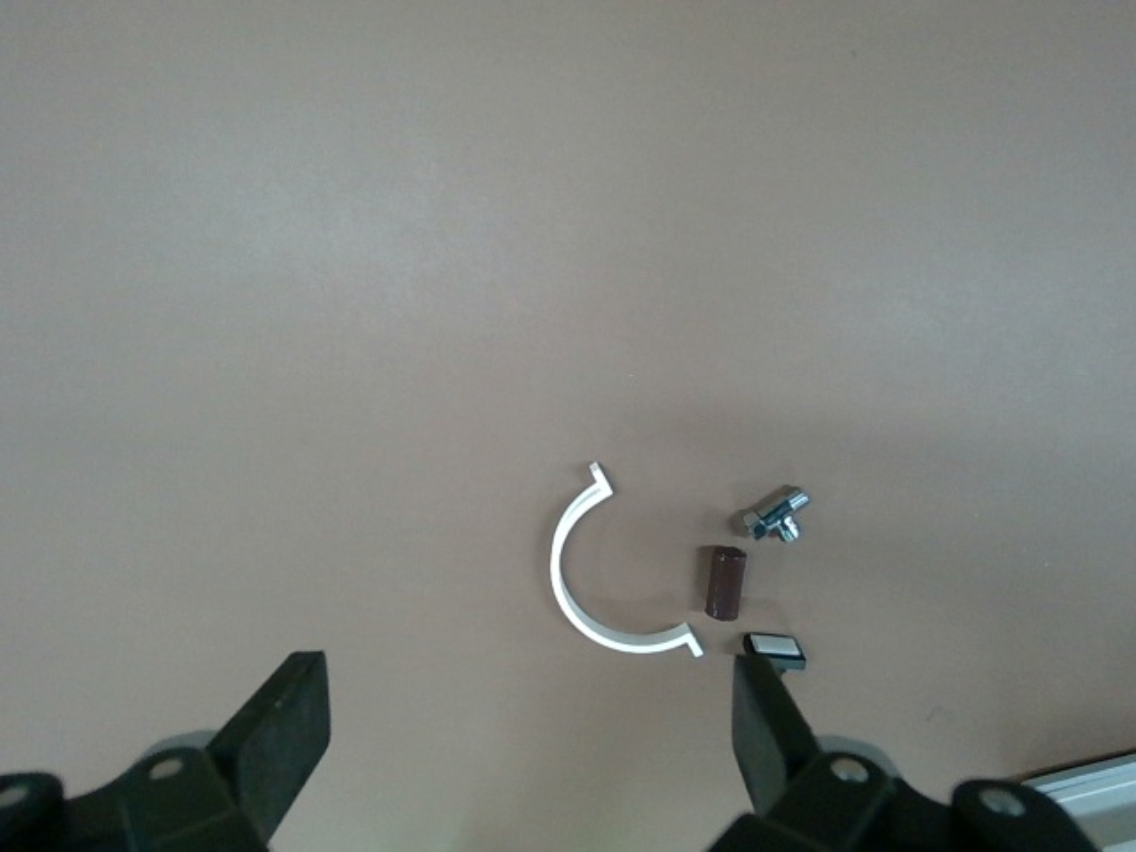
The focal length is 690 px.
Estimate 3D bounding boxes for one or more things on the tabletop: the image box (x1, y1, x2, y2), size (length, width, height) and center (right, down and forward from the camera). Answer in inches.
1. metal pipe fitting: [742, 485, 809, 543]; [2.3, 1.7, 0.8]; [7.4, 3.3, 24.1] in
2. dark brown cylinder: [705, 547, 747, 621]; [2.5, 1.1, 1.0]; [5.5, 5.5, 24.3] in
3. white curved plastic part: [550, 463, 703, 657]; [7.7, 3.6, 0.8]; [1.4, 5.5, 24.4] in

